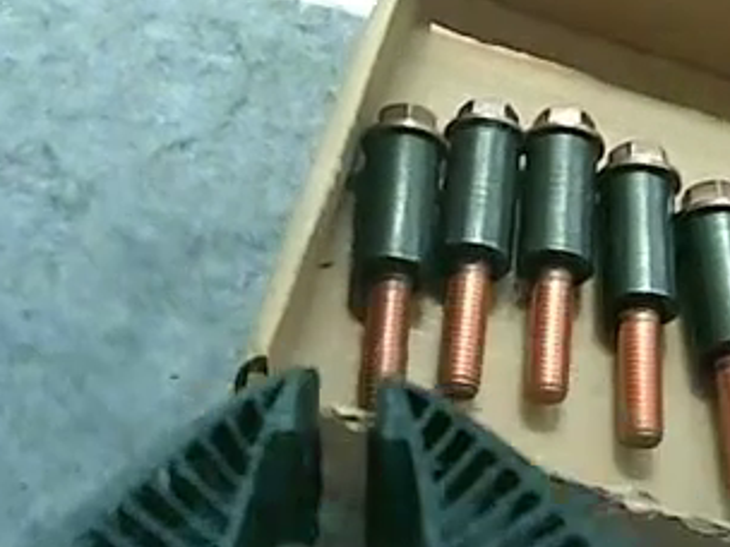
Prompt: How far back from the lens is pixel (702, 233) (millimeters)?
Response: 254 millimetres

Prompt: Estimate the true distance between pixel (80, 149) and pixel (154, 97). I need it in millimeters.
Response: 24 millimetres

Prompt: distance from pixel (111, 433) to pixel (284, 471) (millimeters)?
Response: 116 millimetres

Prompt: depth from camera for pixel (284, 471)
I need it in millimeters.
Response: 117 millimetres

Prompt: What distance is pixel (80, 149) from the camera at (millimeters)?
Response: 256 millimetres

